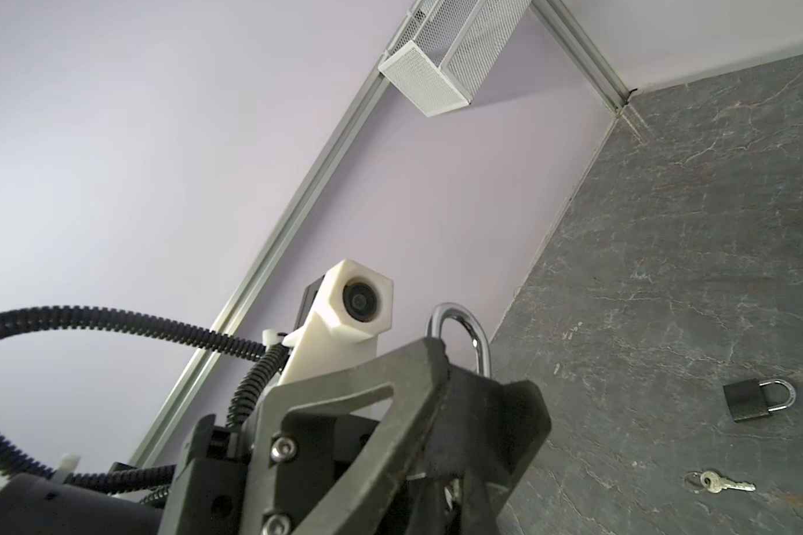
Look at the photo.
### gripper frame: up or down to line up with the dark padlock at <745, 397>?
It's down.

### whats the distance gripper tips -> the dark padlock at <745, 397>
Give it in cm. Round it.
38 cm.

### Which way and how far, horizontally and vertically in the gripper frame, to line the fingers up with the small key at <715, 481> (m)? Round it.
Go 0.24 m to the right and 0.22 m down.

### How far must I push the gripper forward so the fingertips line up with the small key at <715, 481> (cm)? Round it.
Still 17 cm.

